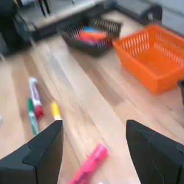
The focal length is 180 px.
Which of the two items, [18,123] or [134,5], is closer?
[18,123]

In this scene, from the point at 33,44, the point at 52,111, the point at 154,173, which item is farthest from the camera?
the point at 33,44

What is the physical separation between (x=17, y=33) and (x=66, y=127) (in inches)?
14.90

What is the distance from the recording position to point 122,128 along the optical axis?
12.60 inches

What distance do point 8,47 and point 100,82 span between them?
0.339 metres

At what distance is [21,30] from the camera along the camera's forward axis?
1.894ft

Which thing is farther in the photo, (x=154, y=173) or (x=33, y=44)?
(x=33, y=44)

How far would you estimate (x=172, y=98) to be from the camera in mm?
346

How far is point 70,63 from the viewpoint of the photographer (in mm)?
480

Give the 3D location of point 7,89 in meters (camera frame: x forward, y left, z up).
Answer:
(0.450, 0.216, 0.007)

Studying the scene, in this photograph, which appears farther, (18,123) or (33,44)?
(33,44)

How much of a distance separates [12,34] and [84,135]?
40.9 cm

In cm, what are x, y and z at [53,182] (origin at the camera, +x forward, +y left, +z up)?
(7.9, 1.7, -4.0)

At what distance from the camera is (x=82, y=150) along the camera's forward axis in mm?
302

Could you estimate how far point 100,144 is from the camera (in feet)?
0.960

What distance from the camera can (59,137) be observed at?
8.8 cm

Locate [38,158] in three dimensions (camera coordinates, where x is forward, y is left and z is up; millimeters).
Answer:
(61, 18, -23)

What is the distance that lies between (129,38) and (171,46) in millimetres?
89

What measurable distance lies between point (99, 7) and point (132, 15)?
140 mm

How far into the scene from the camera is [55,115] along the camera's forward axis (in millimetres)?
354

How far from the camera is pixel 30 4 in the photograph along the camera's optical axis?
10.010 ft

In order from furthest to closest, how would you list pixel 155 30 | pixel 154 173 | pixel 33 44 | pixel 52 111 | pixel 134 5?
pixel 134 5, pixel 33 44, pixel 155 30, pixel 52 111, pixel 154 173

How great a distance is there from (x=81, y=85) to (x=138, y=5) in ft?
8.240
